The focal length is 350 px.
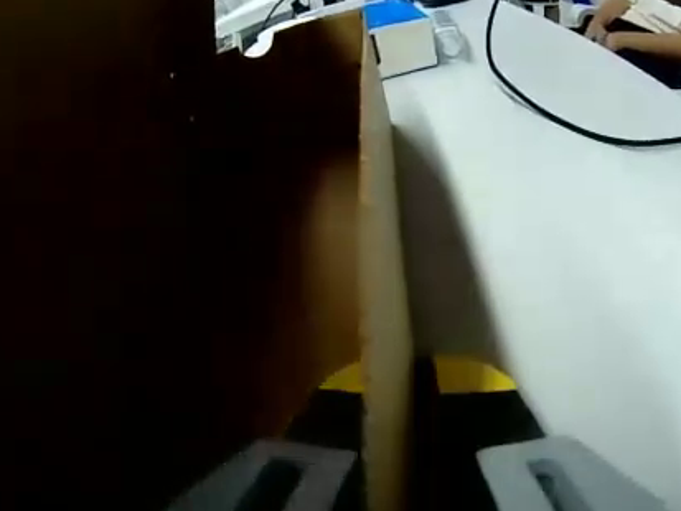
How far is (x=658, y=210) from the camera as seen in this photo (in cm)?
12.2

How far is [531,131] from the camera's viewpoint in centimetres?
19.0

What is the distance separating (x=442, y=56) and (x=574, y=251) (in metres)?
0.254

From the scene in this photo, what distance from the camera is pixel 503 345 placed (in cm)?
12.1

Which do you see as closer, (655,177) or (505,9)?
(655,177)

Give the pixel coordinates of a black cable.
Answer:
(601, 137)

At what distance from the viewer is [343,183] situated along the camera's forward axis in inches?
8.37

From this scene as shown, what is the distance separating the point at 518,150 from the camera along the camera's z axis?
0.184 meters

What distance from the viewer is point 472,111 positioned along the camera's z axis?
0.224 meters

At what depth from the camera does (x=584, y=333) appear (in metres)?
0.109

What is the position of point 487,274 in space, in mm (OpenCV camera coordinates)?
(64, 9, 143)

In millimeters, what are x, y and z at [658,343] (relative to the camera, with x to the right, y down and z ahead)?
(121, 42, 91)

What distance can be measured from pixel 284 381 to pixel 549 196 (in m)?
0.158

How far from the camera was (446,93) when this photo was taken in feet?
0.825

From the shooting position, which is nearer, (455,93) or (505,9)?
(455,93)

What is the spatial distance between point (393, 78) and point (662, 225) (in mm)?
265

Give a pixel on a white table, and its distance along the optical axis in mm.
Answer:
(634, 300), 106 mm

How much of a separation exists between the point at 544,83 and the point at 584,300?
7.95 inches

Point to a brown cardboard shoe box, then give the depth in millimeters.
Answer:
(300, 218), 203 millimeters

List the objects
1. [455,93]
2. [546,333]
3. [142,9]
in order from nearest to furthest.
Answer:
[546,333] < [142,9] < [455,93]
